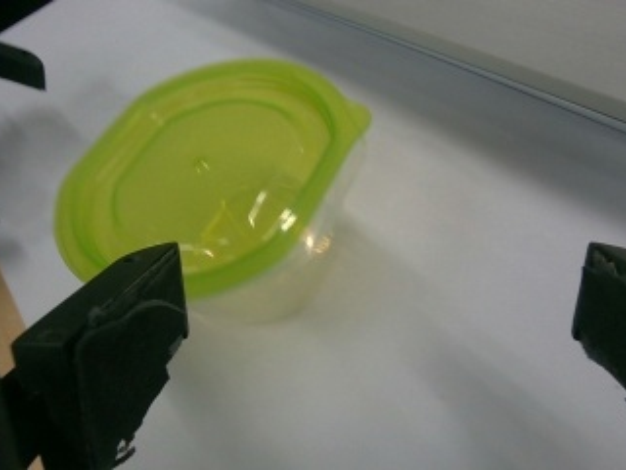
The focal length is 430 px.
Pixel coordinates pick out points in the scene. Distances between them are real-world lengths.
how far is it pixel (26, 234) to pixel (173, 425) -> 15.6 cm.
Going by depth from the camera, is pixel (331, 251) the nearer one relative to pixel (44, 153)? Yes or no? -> Yes.
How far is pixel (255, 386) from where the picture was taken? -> 16.5 cm.
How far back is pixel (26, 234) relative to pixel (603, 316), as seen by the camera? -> 17.3 cm.
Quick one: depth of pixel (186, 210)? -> 17.5 cm.
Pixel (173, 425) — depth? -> 16.7 cm.
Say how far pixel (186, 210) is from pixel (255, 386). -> 7.5 cm.
